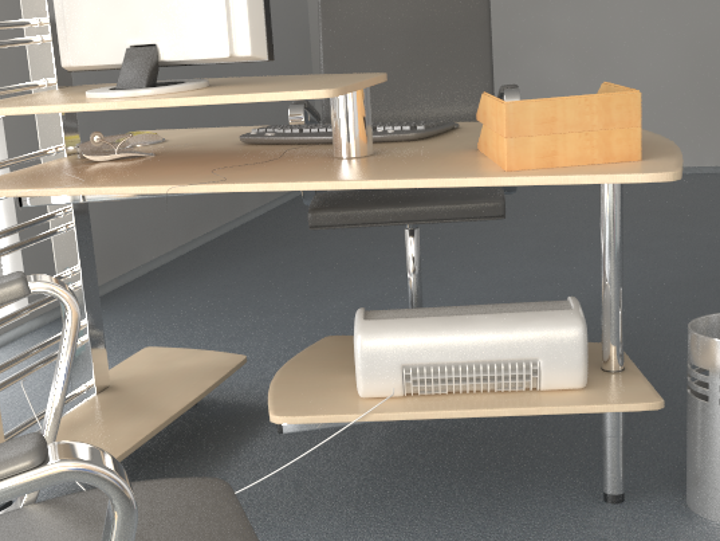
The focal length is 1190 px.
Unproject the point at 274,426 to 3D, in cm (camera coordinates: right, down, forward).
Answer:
(-22, 40, 301)

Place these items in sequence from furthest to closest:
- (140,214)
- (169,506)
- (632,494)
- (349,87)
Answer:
1. (140,214)
2. (632,494)
3. (349,87)
4. (169,506)

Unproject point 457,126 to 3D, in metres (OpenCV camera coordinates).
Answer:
(0.22, -0.32, 2.70)

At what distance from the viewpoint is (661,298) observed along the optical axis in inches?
157

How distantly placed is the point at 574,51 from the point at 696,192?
1090 mm

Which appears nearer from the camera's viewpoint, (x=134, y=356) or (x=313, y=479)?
(x=313, y=479)

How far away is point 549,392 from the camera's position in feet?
7.53

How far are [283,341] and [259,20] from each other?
5.50ft

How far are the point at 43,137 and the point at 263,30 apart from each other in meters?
0.79

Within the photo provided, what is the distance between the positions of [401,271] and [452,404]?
2.36 metres

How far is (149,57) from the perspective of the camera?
2.31m

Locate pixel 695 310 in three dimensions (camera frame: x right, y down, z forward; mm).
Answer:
(1040, 128, 3814)

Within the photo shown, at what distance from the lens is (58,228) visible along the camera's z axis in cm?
279

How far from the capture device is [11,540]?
1173mm

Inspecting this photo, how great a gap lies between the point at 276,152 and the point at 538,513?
92cm

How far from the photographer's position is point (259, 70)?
6.10 m

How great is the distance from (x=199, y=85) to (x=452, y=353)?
708 mm

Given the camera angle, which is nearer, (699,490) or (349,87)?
(349,87)

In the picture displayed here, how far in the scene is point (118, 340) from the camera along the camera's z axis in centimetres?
390

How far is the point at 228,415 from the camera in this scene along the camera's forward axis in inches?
122

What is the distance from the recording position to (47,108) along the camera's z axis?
2.22m

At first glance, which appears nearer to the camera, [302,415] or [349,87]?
[349,87]

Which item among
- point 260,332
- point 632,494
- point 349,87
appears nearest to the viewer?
point 349,87
